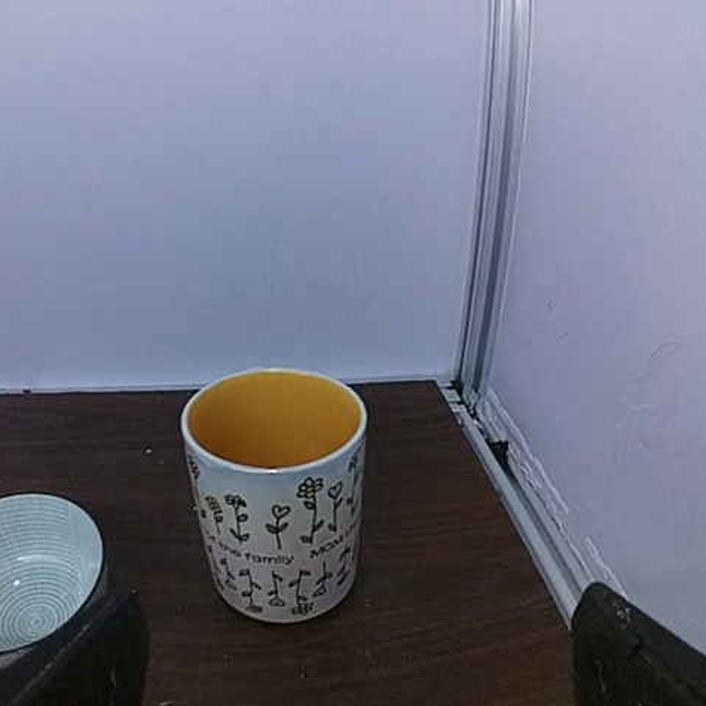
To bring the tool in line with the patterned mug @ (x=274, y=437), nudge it left.
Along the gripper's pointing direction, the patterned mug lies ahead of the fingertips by 0.172 metres.
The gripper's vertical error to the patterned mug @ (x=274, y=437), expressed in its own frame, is 0.066 metres down.
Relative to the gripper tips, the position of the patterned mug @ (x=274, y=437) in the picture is higher.
